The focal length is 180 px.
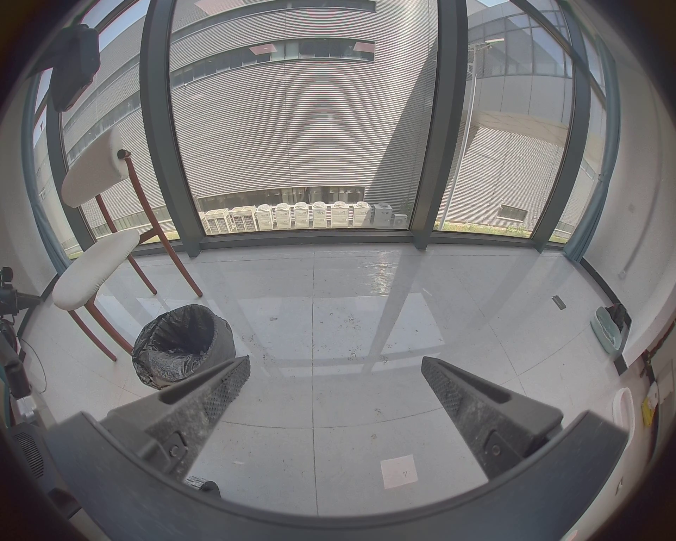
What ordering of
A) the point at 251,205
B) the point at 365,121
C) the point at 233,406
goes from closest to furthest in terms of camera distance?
the point at 233,406 → the point at 365,121 → the point at 251,205

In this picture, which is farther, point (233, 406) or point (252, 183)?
point (252, 183)

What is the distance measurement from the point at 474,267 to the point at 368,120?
1.040m

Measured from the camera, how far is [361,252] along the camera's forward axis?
3.388ft

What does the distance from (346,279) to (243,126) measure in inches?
37.09

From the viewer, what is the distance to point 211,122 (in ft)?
2.166

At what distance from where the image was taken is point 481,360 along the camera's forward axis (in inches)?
21.78

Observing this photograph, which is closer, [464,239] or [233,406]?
[233,406]

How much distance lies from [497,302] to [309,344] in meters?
0.965

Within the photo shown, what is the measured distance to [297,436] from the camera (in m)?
0.401

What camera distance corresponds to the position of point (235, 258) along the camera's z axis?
96.7 cm

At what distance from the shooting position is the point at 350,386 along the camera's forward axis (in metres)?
0.520

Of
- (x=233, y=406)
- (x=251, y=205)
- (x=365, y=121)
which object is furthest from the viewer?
(x=251, y=205)

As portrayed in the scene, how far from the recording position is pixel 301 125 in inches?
29.49

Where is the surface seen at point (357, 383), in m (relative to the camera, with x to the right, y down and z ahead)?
(0.066, 0.359, 0.527)

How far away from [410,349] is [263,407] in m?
0.536

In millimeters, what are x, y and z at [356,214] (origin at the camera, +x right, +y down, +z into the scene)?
(121, -349, 1094)

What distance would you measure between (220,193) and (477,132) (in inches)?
62.45

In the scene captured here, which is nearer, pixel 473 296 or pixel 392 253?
pixel 473 296

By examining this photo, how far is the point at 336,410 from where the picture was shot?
0.463 m

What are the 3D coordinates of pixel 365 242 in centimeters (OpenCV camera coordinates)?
(17.6, -17.7, 110.5)

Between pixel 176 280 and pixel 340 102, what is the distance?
4.185 feet

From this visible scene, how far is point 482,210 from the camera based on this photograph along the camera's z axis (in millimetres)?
1086
